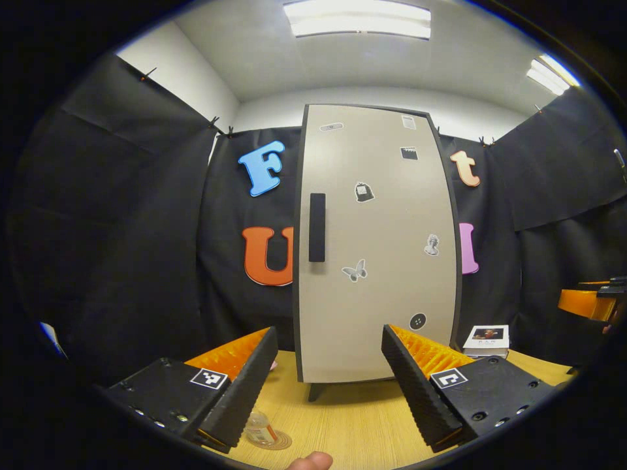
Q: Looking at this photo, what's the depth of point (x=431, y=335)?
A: around 0.367 metres
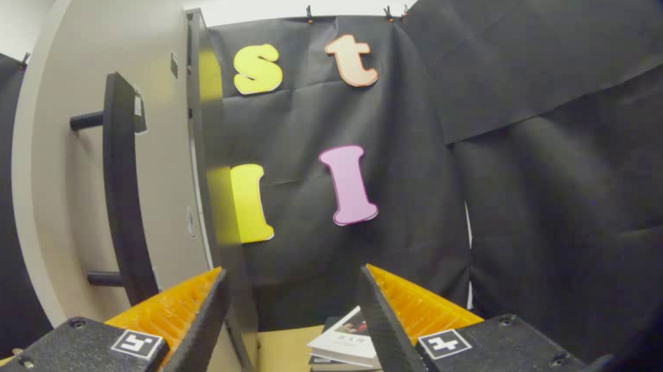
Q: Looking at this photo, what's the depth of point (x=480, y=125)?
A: around 0.777 metres
